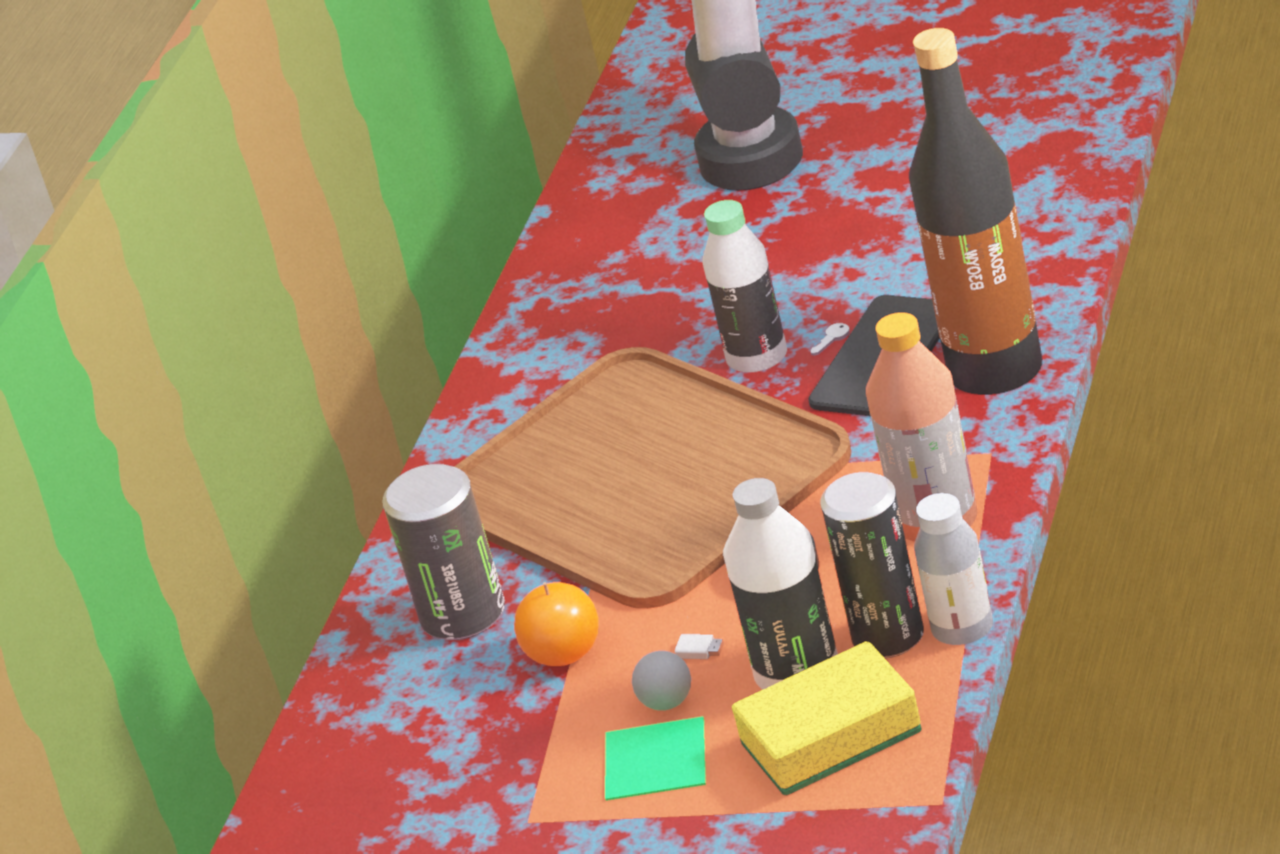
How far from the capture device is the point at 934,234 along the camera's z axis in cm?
278.3

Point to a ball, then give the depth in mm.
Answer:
[661, 680], 2605 mm

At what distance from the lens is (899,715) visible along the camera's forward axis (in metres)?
2.539

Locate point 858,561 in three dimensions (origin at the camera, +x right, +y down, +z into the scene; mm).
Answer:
(153, 94, 2573)

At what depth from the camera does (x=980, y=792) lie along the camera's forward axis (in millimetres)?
3619

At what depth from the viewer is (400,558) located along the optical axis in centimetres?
272.4

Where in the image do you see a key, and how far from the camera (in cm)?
(831, 336), 296.2 cm

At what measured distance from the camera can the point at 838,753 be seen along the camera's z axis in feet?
8.306

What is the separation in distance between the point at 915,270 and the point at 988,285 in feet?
0.738

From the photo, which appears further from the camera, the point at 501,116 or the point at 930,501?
the point at 501,116

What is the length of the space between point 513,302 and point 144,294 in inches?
14.72

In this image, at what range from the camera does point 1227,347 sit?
13.539 feet

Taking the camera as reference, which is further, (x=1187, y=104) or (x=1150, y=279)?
(x=1187, y=104)

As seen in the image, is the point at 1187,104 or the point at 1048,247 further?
the point at 1187,104

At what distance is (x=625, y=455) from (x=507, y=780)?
0.372m

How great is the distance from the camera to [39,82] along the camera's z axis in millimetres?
5229

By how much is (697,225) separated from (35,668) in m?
0.755

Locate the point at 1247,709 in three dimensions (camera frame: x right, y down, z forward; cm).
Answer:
(60.1, 28.0, 363.5)

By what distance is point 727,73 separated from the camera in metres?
3.109
